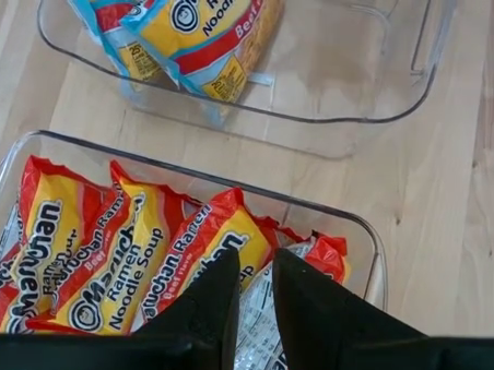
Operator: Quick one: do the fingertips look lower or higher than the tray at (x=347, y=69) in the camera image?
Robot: Lower
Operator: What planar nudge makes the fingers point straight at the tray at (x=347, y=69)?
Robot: 101 mm right, 58 mm up
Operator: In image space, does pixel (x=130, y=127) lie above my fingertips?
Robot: Yes
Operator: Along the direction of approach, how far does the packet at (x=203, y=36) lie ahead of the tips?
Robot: Roughly 172 mm
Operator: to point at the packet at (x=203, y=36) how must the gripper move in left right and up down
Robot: 22 mm left, 79 mm up
